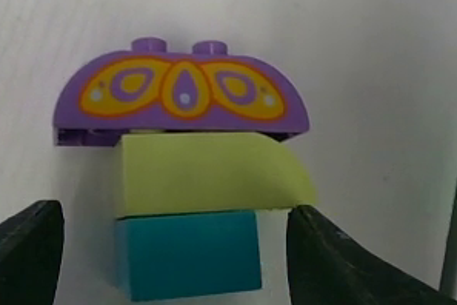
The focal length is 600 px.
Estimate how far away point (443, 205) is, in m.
0.192
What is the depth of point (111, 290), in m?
0.164
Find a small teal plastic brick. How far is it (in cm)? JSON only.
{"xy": [186, 254], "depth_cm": 14.0}
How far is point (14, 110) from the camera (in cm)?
16.5
